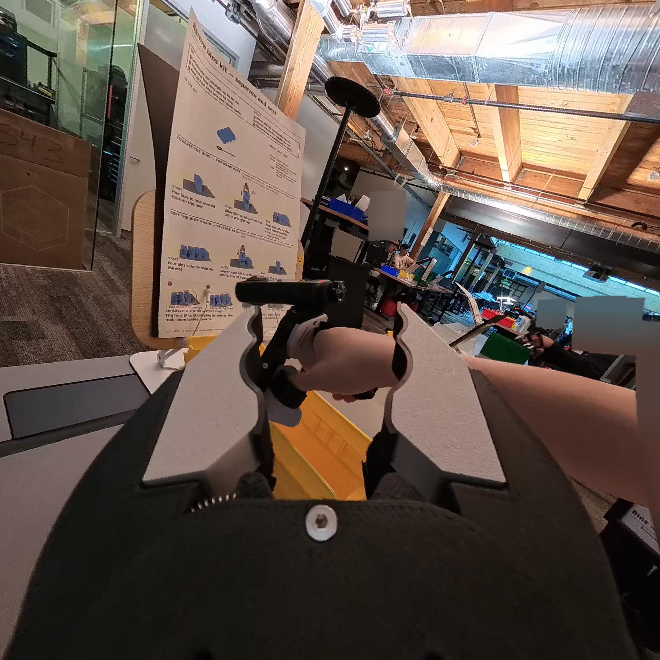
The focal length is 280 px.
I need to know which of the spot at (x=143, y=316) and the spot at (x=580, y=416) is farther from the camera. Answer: the spot at (x=143, y=316)
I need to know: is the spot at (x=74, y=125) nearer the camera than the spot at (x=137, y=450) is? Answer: nope
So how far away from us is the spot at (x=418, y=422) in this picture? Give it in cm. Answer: 7.3 centimetres
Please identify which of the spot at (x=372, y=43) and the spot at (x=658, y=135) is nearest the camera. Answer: the spot at (x=372, y=43)
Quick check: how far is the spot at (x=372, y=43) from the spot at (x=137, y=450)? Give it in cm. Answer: 351.1 centimetres
